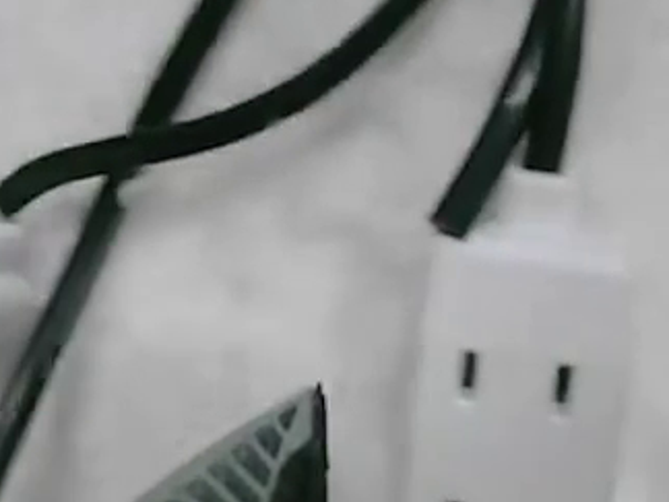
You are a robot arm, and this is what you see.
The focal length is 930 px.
Along the viewing direction, how far away is the point at (x=397, y=310)?
1: 3.9 centimeters 2: 26.3 centimeters 3: 13.9 centimeters 4: 7.3 centimeters
Answer: 3
Distance, the point at (x=614, y=77) to the point at (x=411, y=79)?
1: 1.5 centimeters 2: 2.8 centimeters
Answer: 2
the point at (x=29, y=191) further than 30 centimeters from cam
1: Yes 2: No
Answer: 2
In three-dimensional space, how far apart are the point at (x=618, y=234) and the point at (x=345, y=348)?
1: 4.4 centimeters 2: 2.6 centimeters 3: 0.9 centimeters 4: 1.5 centimeters
Answer: 1
What depth does the camera see the point at (x=316, y=397) at?
1: 5.6 centimeters 2: 26.6 centimeters 3: 57.7 centimeters 4: 12.3 centimeters
Answer: 4
What's the camera's distance to the point at (x=345, y=348)?
1: 14.2 centimeters 2: 7.5 centimeters 3: 51.0 centimeters 4: 26.9 centimeters
Answer: 1
Need depth of the point at (x=411, y=79) from the camera.
1: 8.0 centimeters 2: 4.9 centimeters 3: 13.1 centimeters
Answer: 3
